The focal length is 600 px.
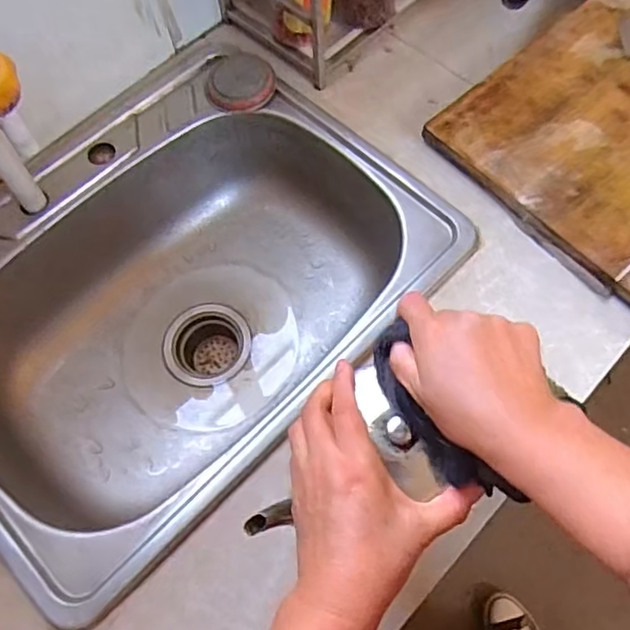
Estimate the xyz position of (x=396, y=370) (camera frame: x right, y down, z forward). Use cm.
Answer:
(5.2, 3.6, 38.8)

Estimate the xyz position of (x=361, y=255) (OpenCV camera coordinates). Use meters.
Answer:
(0.058, -0.074, 0.745)

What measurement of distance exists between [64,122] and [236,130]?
19.3 cm

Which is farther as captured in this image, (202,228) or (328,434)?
(202,228)

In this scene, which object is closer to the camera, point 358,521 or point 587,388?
point 358,521

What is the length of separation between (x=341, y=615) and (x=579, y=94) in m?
0.598

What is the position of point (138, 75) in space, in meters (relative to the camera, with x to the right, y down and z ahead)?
(-0.211, -0.286, 0.718)

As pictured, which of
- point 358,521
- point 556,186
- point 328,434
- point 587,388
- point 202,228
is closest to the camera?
point 358,521

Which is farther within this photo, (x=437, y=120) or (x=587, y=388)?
(x=437, y=120)

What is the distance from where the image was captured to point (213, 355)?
2.608 ft

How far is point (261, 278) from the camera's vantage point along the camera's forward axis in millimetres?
787

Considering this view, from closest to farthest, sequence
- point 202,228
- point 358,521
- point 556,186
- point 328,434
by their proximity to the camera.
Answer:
1. point 358,521
2. point 328,434
3. point 556,186
4. point 202,228

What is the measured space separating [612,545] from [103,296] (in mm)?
641

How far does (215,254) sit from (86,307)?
17.5 centimetres

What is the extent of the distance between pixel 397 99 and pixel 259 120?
0.540 ft

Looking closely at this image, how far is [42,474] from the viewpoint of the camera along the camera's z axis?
2.161 ft

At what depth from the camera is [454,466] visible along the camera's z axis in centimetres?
36.6

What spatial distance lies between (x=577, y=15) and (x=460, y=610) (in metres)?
0.957

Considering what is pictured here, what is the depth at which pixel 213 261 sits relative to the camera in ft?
2.645

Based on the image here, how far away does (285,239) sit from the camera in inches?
31.23

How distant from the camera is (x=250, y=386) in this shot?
0.731m

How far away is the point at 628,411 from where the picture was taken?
46.06 inches

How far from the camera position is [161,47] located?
2.380 feet
